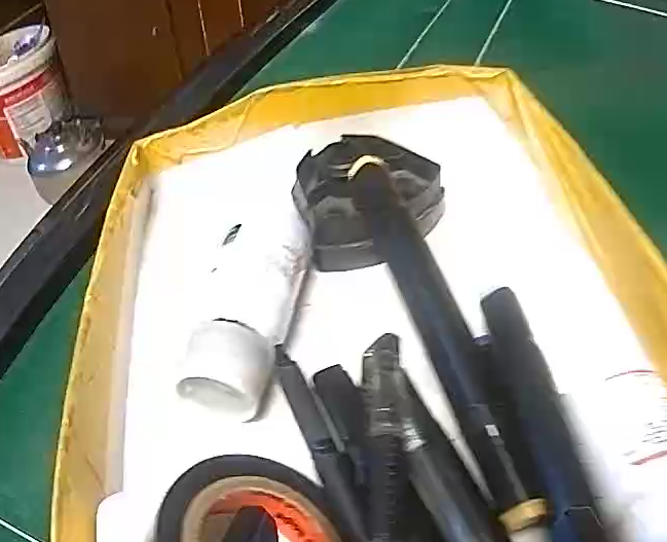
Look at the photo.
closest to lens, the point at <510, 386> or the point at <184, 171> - the point at <510, 386>
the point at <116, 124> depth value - 1716 mm
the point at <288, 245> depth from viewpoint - 234 mm
